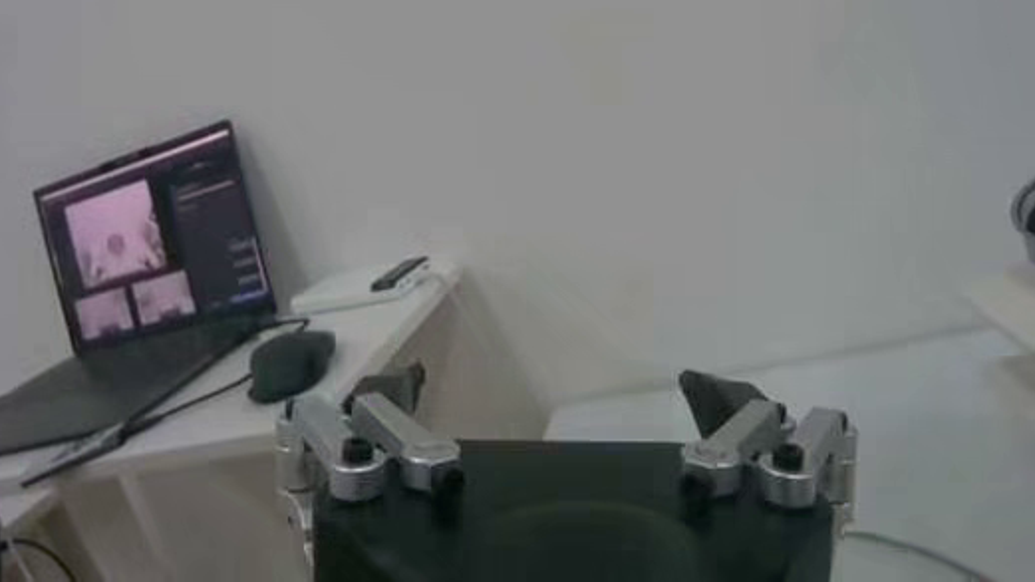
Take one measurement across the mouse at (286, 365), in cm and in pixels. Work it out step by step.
True size ≈ 6.8 cm
Edge pixels: (253, 377), (332, 350)
Apparent size = √((332 - 253)² + (377 - 350)²) = 83 px
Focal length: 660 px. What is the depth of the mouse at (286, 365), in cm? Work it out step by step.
Distance from the camera = focal length · true size / apparent size = 660 · 6.8 / 83 = 54.1 cm
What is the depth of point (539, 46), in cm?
71.9
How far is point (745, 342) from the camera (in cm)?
73.8
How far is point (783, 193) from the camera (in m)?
0.692
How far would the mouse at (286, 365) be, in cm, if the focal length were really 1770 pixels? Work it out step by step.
Distance from the camera = focal length · true size / apparent size = 1770 · 6.8 / 83 = 145.0 cm
